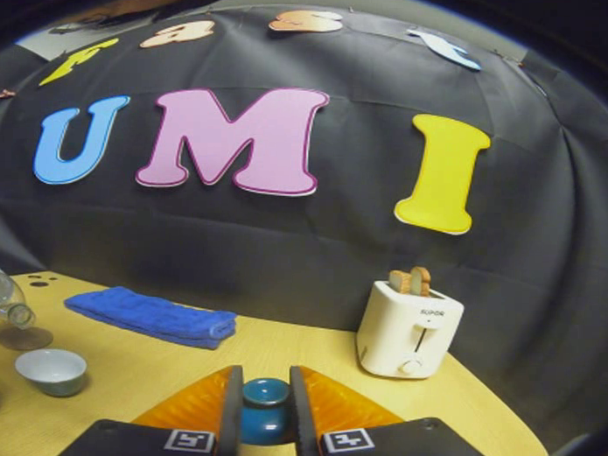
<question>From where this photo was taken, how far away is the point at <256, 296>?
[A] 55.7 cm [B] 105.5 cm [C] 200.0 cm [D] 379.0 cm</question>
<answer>A</answer>
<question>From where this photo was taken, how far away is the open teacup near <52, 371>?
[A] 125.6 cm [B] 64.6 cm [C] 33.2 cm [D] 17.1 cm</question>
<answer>D</answer>
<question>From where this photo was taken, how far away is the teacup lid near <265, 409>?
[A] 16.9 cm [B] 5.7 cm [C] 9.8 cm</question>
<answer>C</answer>
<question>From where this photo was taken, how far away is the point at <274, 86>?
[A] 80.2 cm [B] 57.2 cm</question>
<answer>B</answer>
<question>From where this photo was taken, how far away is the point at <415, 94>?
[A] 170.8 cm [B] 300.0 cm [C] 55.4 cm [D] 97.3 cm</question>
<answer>C</answer>
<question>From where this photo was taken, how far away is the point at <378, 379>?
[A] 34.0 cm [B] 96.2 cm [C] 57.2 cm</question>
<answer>A</answer>
